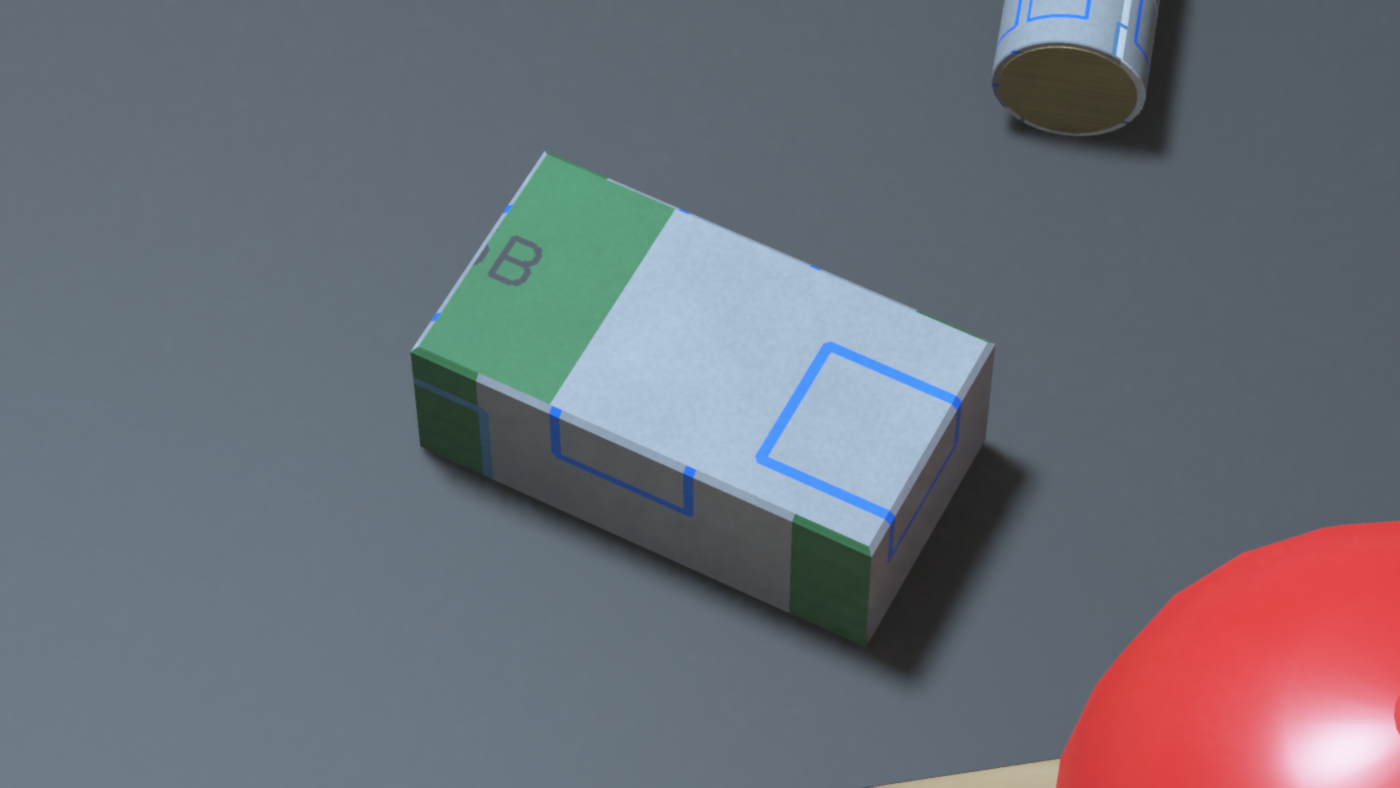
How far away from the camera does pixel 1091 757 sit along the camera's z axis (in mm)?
480

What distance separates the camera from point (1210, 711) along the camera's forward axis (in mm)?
467

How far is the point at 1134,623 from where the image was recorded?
21.68 inches

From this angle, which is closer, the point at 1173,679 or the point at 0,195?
the point at 1173,679

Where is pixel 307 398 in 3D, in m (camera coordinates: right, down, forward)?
(-0.052, 0.001, 0.569)

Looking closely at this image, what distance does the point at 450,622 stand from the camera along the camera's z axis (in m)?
0.551

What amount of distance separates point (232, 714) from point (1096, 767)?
0.401ft

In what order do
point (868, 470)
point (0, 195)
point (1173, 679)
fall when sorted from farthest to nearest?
point (0, 195)
point (868, 470)
point (1173, 679)

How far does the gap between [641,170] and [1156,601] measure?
9.5 cm

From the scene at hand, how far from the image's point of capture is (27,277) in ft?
1.902

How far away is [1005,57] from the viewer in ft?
1.902

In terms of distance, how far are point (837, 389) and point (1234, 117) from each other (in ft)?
0.282

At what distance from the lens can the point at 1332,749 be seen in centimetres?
45.8

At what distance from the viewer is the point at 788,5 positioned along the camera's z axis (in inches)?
23.80

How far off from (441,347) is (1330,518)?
0.117 meters

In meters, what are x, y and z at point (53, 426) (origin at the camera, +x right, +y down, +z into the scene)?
(-0.085, 0.004, 0.567)

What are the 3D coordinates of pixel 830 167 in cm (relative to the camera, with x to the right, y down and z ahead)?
(1.8, -3.1, 58.9)

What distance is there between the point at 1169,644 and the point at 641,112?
0.481 ft

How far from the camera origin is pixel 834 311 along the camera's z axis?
1.796ft

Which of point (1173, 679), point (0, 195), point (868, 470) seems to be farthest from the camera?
point (0, 195)

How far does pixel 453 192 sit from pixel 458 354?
49mm

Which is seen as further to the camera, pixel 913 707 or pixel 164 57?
pixel 164 57
